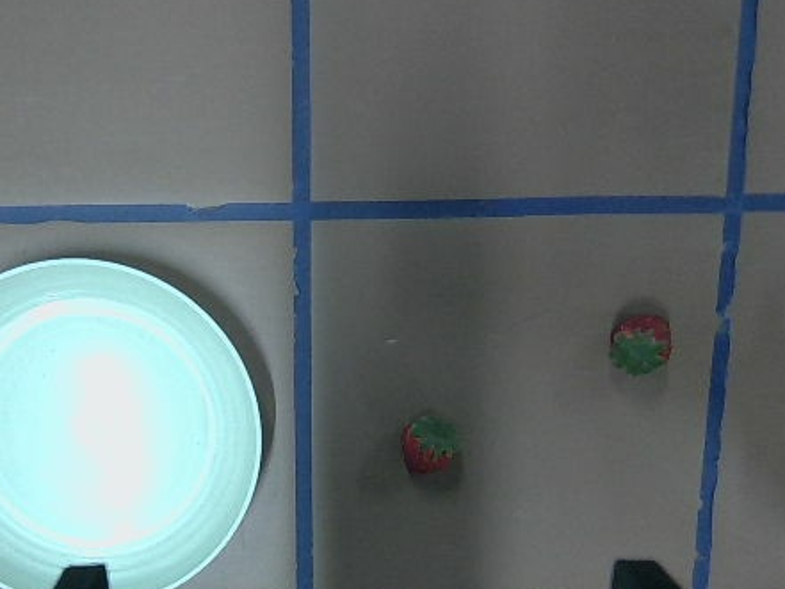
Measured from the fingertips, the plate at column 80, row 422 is 34.2cm away.
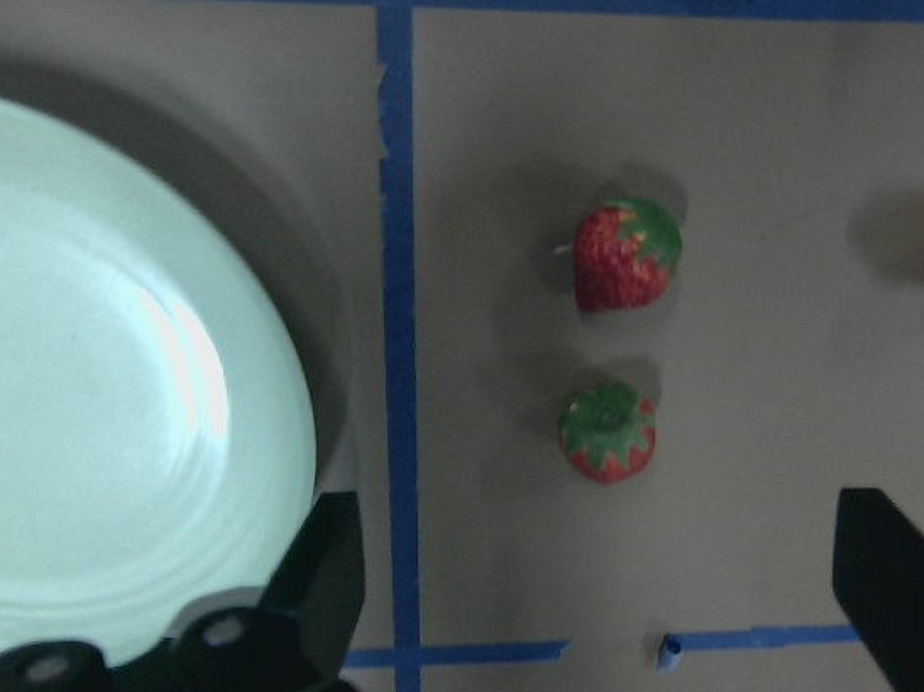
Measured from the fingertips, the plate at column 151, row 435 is 16.1cm away.
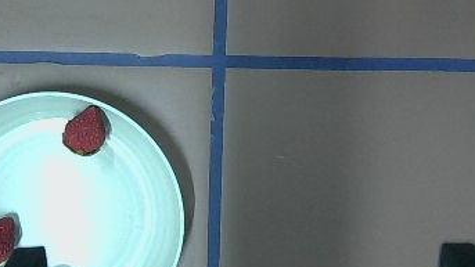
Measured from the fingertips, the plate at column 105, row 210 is 35.5cm away.
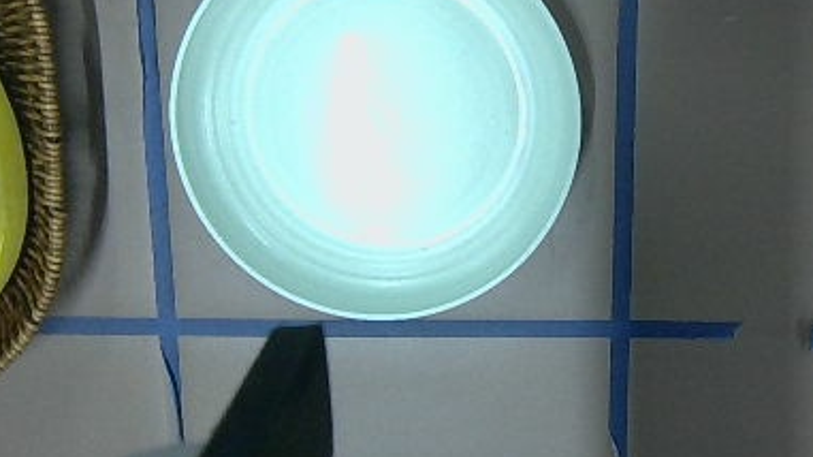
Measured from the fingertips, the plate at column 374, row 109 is 35.3cm away.
